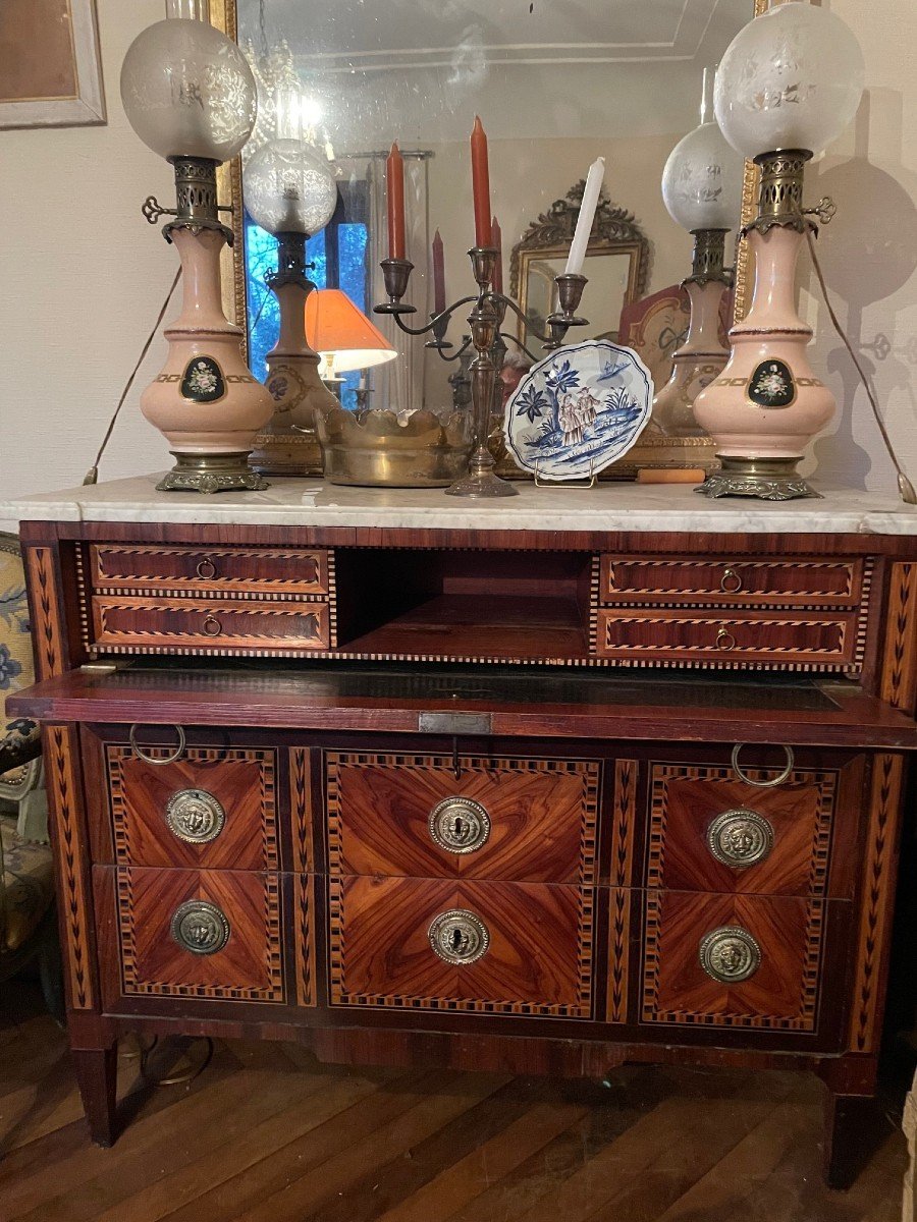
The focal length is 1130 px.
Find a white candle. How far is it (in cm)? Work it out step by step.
Position in the image: (586, 218)
Opposite edges: (573, 274), (600, 157)
Size in pixels = sqrt((600 - 573)^2 + (274 - 157)^2) = 120 px
Physical size: about 16.9 cm
Distance = focal length * physical size / size in pixels = 1130 * 16.9 / 120 = 159.1 cm
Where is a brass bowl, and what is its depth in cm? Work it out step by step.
Position in the image: (395, 447)
Opposite edges: (322, 446), (470, 448)
Size in pixels = sqrt((470 - 322)^2 + (448 - 446)^2) = 148 px
Physical size: about 21.7 cm
Distance = focal length * physical size / size in pixels = 1130 * 21.7 / 148 = 165.7 cm
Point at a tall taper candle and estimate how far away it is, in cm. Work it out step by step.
Position in the image: (481, 183)
Opposite edges: (477, 115), (483, 245)
Size in pixels = sqrt((483 - 477)^2 + (245 - 115)^2) = 130 px
Physical size: about 17.1 cm
Distance = focal length * physical size / size in pixels = 1130 * 17.1 / 130 = 148.6 cm
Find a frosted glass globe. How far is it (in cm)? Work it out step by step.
Position in the image: (189, 91)
Opposite edges: (143, 31), (234, 154)
Size in pixels = sqrt((234 - 143)^2 + (154 - 31)^2) = 153 px
Physical size: about 21.4 cm
Distance = focal length * physical size / size in pixels = 1130 * 21.4 / 153 = 158.1 cm
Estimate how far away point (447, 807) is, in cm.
149.1
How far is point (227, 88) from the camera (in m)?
1.586
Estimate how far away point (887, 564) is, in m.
1.414
